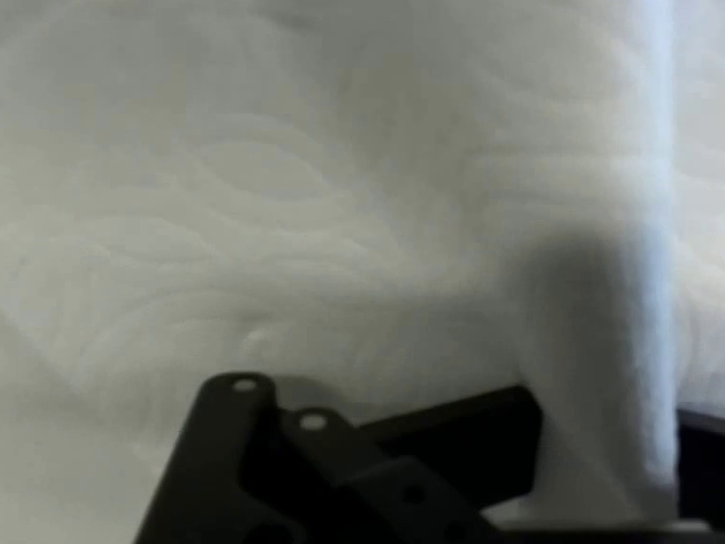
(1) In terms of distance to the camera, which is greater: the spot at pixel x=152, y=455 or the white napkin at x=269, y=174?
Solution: The spot at pixel x=152, y=455 sits farther back.
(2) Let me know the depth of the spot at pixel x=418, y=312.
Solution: About 13.8 centimeters from the camera.
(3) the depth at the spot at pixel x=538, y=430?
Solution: Looks like 13.3 centimeters.
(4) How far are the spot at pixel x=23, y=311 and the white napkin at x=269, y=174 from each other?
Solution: 5.5 centimeters
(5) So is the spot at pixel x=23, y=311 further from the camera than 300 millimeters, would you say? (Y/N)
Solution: N
